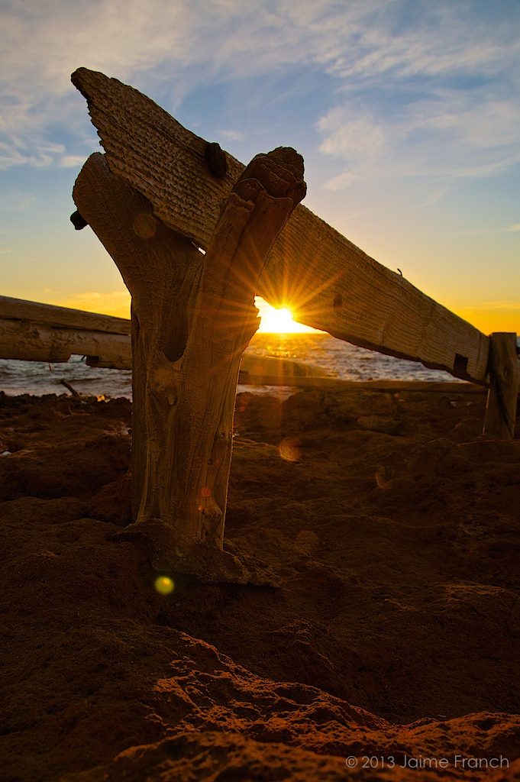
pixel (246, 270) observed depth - 1006 millimeters
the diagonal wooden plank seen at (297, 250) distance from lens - 1285 millimeters
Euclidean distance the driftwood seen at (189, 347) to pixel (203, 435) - 157 millimeters
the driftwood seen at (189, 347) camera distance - 1026 millimeters
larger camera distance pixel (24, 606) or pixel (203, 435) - Pixel (203, 435)
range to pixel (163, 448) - 1058 millimeters
